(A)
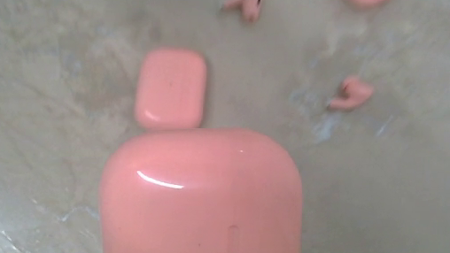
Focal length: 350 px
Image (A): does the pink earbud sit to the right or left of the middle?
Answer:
right
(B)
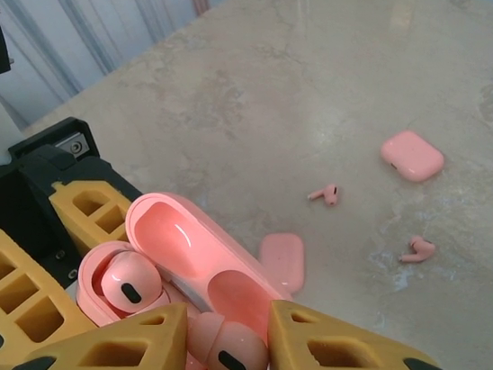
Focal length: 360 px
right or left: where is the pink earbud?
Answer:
left
